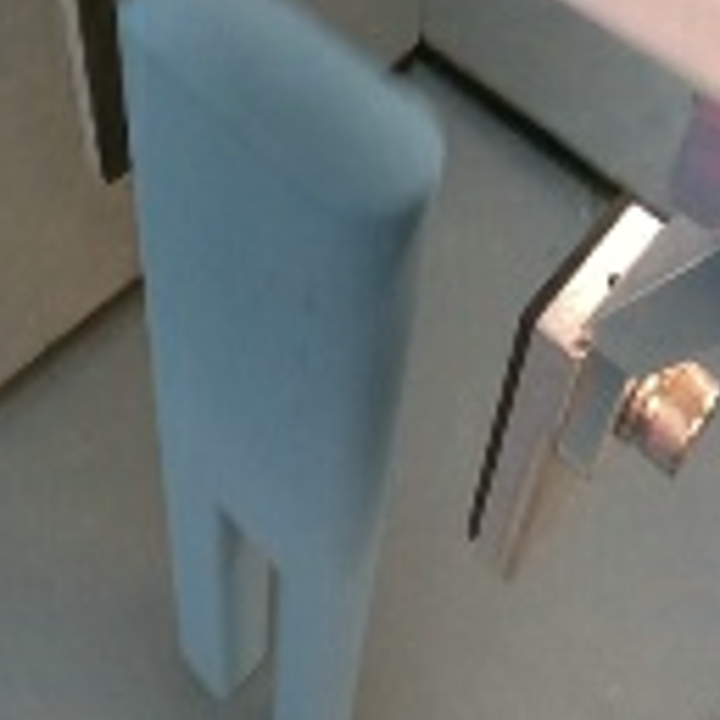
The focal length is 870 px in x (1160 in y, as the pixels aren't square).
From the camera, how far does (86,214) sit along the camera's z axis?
289 millimetres

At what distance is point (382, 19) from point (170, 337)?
0.778ft

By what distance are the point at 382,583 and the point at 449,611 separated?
0.067 ft

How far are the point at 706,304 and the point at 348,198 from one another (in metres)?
0.042

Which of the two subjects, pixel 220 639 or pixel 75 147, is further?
pixel 75 147

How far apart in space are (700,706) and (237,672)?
130 mm

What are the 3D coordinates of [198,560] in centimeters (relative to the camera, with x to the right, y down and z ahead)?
(-3.8, 3.5, 19.9)

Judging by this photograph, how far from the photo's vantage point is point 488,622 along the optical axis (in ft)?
0.835

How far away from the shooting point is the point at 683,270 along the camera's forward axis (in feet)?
0.326

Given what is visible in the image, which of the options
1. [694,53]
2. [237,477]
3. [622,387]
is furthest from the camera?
[237,477]

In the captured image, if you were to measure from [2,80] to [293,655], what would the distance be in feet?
0.576

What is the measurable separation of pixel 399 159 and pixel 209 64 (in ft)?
0.096

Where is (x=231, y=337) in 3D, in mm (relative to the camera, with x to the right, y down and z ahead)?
(-21, -3, 144)

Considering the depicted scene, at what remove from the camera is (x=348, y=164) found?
4.48 inches

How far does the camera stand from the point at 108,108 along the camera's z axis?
144 mm

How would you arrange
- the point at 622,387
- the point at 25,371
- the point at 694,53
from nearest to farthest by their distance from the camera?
1. the point at 694,53
2. the point at 622,387
3. the point at 25,371

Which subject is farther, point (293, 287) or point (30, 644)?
point (30, 644)

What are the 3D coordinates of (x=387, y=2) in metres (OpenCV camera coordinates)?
(0.010, -0.109, 0.372)

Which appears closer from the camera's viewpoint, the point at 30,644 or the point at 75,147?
the point at 30,644

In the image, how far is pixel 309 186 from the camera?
0.115 metres

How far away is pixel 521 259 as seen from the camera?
1.095ft

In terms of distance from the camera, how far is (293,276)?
0.125 m

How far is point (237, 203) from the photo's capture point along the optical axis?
127 mm
